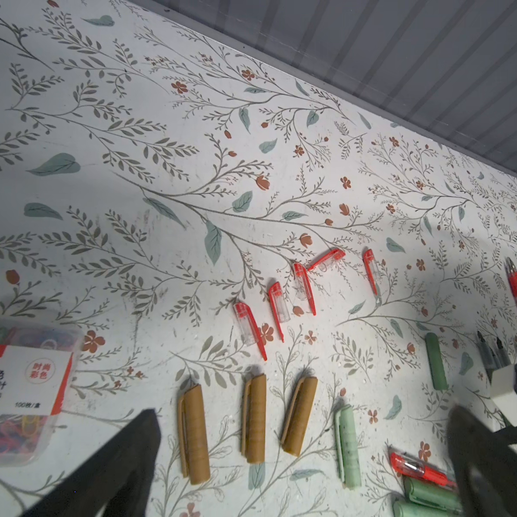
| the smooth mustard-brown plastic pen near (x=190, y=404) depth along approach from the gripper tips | 7.7 cm. |
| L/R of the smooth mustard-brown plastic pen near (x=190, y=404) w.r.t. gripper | Left. |
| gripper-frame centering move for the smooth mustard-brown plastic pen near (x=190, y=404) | Left by 7.8 cm; down by 9.1 cm. |
